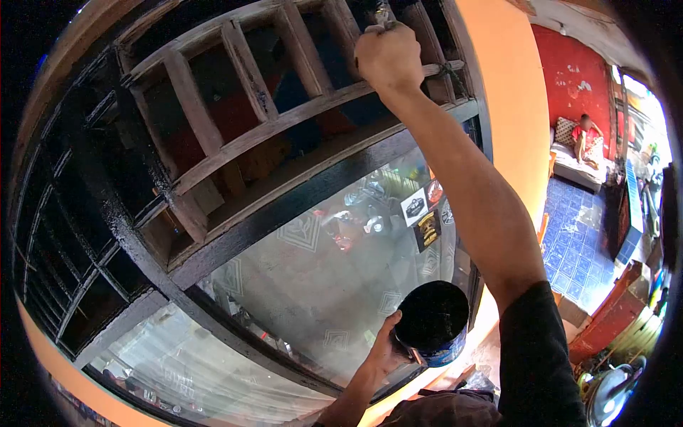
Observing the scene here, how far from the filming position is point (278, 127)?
228 millimetres

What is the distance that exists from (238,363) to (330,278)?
0.36 metres

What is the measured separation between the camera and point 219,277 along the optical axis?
335 mm

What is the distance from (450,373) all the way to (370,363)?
1478 millimetres

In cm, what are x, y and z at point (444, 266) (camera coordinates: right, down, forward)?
(34.2, 16.6, 66.0)

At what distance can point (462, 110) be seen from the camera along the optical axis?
338 millimetres

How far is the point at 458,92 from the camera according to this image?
320mm

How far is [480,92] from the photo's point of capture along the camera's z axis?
339 millimetres

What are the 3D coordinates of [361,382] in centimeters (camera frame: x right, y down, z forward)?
(3.8, 31.6, 33.0)

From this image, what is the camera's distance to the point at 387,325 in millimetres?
370

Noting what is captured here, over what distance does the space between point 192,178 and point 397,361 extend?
464 mm

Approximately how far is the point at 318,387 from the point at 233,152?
1.979 feet

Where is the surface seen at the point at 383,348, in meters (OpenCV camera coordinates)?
(0.078, 0.248, 0.357)

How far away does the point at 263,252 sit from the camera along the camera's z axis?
377mm

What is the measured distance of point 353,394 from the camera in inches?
12.61

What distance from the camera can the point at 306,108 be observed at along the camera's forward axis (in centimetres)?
23.1
